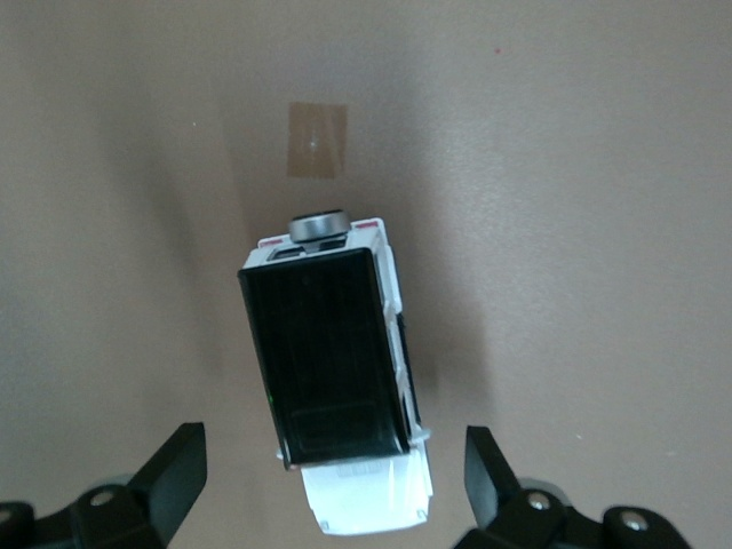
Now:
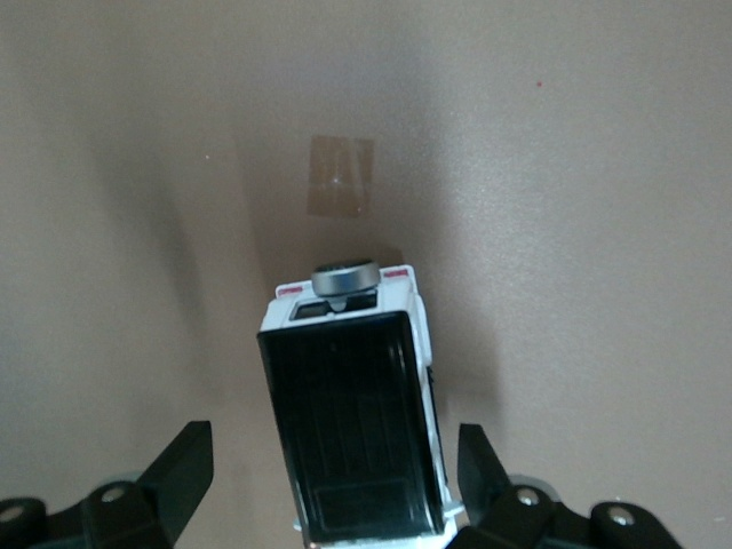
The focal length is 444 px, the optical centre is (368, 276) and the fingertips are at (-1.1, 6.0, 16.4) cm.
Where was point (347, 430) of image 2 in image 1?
[319, 358]
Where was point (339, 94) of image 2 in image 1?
[314, 63]
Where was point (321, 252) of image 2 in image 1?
[301, 210]
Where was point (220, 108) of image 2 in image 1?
[205, 78]
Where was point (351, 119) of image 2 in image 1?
[326, 86]
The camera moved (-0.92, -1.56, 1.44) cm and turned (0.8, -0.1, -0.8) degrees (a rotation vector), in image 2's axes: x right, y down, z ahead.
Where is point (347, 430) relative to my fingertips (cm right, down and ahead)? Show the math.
Match in image 1: (319, 358)
Lens distortion: small
Without the rotation = (319, 358) rotated by (-0.8, 0.1, 0.8) degrees = (318, 364)
Disparity in y = 364 − 430 = -66 px
Pixels from centre = 364 − 276 = 88 px
Depth = (focal length × move down − pixels from centre × move ahead) / disparity = (444 × (-1.56) − 88 × 1.44) / (-66) = (-692.64 − 126.72) / (-66) = -819.36 / (-66) = 12.4 cm
Right of the camera = (x − centre x) × depth / focal length = (347 − 368) × 12.4 / 444 = -0.6 cm
Down from the camera = (y − centre y) × depth / focal length = (430 − 276) × 12.4 / 444 = 4.3 cm
Offset = (right, down, depth) − fingertips = (-0.6, 4.3, 12.4) − (-1.1, 6.0, 16.4) = (0.5, -1.7, -4.0) cm
Between the fingers? no
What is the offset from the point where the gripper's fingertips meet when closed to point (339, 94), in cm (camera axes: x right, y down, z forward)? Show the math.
Match in image 1: (314, 63)
Lens distortion: small
Without the rotation = (314, 63) rotated by (-0.8, 0.1, 0.8) degrees = (318, 70)
Disparity in y = 70 − 94 = -24 px
Pixels from centre = 70 − 276 = -206 px
Depth = (focal length × move down − pixels from centre × move ahead) / disparity = (444 × (-1.56) − (-206) × 1.44) / (-24) = (-692.64 − (-296.64)) / (-24) = -396 / (-24) = 16.5 cm
Right of the camera = (x − centre x) × depth / focal length = (339 − 368) × 16.5 / 444 = -1.1 cm
Down from the camera = (y − centre y) × depth / focal length = (94 − 276) × 16.5 / 444 = -6.8 cm
Offset = (right, down, depth) − fingertips = (-1.1, -6.8, 16.5) − (-1.1, 6.0, 16.4) = (0.0, -12.8, 0.1) cm
Between the fingers? no
